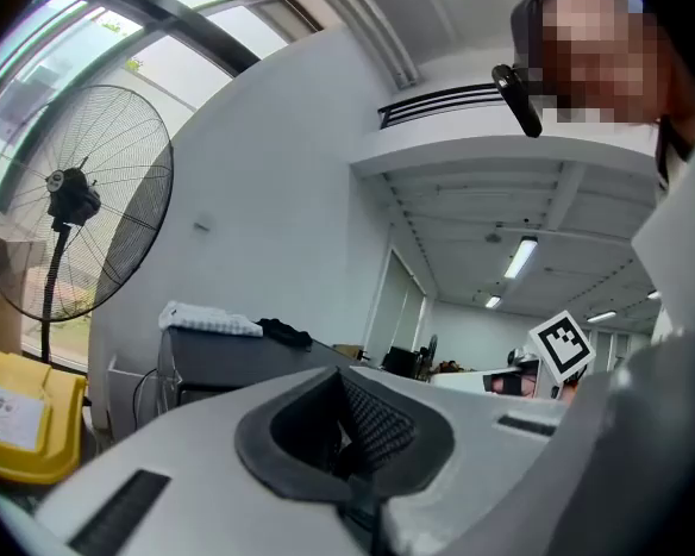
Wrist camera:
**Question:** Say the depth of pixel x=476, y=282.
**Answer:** 12.7 ft

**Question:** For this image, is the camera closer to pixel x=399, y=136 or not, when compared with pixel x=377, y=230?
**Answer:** yep

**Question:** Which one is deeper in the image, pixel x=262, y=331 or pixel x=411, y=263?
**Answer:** pixel x=411, y=263

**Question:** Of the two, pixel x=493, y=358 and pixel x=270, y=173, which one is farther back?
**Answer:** pixel x=493, y=358

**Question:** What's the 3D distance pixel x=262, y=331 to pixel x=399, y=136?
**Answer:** 5.8 ft

